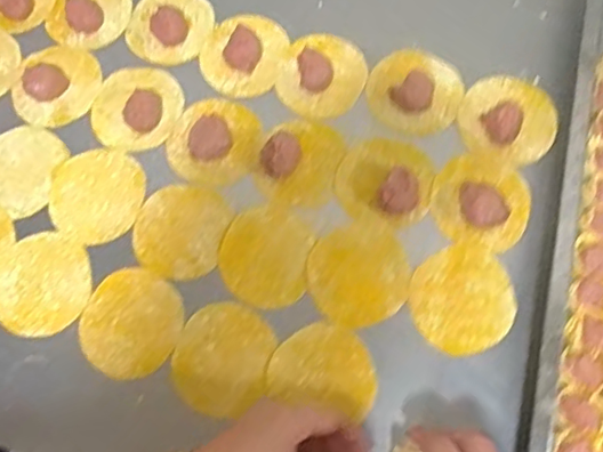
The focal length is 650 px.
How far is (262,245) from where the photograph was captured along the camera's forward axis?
1.802 ft

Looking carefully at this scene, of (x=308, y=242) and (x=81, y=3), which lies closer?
(x=308, y=242)

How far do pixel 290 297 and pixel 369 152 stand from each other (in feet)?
0.467

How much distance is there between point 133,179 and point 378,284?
230 millimetres

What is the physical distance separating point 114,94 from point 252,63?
0.131 m

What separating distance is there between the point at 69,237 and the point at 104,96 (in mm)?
135

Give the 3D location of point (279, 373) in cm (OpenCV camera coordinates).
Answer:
(-1.7, 11.3, 51.9)

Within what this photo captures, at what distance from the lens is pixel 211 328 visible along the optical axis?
531 mm

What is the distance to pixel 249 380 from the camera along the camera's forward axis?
52.0 centimetres

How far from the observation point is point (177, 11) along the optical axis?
603 mm

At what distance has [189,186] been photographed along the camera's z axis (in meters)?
0.564

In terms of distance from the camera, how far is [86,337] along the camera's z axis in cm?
53.5

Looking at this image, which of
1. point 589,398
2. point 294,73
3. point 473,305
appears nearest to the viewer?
point 589,398

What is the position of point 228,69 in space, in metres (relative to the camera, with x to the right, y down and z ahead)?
(-0.067, -0.145, 0.592)

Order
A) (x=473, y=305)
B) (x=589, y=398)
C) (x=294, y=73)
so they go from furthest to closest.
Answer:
(x=294, y=73) → (x=473, y=305) → (x=589, y=398)

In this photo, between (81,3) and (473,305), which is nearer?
(473,305)

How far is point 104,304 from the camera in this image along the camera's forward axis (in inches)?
21.30

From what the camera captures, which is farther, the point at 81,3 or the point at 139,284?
the point at 81,3

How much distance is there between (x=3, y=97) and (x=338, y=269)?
0.348 m

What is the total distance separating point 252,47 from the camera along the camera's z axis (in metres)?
0.586

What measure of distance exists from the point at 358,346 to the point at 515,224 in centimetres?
16.6

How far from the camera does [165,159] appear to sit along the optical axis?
573mm

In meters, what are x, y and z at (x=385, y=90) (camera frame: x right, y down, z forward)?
(0.075, -0.122, 0.577)
